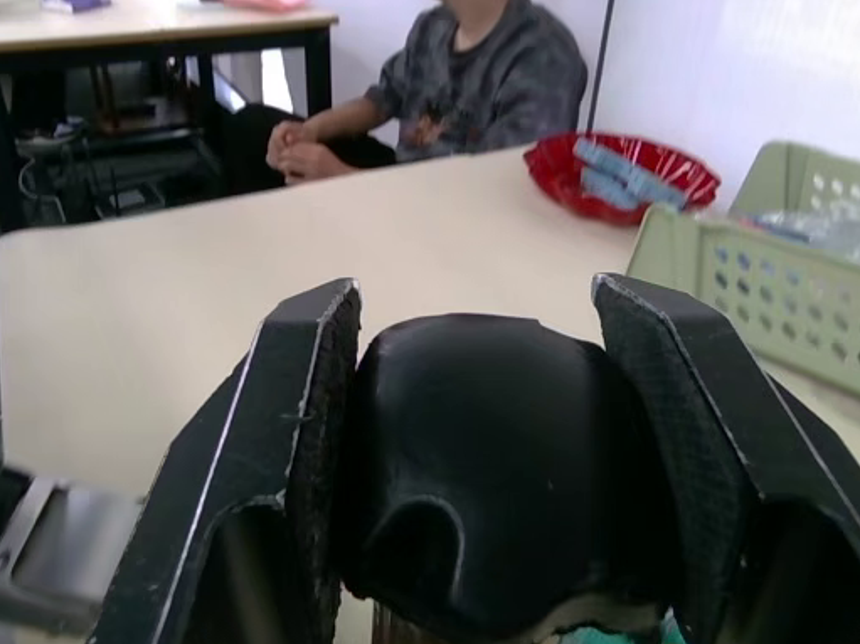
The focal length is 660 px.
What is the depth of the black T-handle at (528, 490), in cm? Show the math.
Physical span ≈ 3.6 cm
Edge pixels: (344, 490), (668, 490)
Span in the image = 668 − 344 = 324 px
Distance from the camera = focal length × physical span ÷ span in the image = 660 × 3.6 ÷ 324 = 7.3 cm
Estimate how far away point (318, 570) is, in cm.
6.5
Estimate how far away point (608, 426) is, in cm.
7.4
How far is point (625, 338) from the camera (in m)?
0.083
